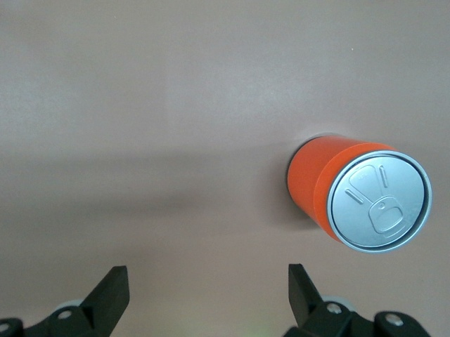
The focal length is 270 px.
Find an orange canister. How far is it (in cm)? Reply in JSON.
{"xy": [364, 191], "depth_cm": 41.3}
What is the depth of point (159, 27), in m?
0.545
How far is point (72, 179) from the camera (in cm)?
59.7
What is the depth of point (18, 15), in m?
0.533
